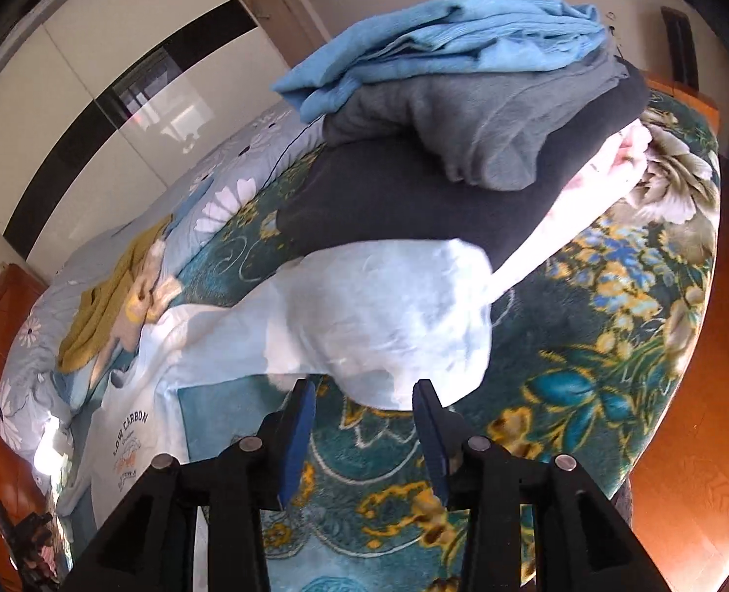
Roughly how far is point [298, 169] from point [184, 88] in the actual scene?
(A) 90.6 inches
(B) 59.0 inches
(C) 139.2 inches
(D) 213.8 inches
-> B
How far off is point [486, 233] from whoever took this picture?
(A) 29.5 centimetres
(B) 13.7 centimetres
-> B
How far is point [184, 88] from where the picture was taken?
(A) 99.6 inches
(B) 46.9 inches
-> B
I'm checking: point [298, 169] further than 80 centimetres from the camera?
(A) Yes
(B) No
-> B
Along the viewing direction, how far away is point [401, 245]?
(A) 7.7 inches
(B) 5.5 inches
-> B
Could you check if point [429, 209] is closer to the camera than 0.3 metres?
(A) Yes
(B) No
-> A
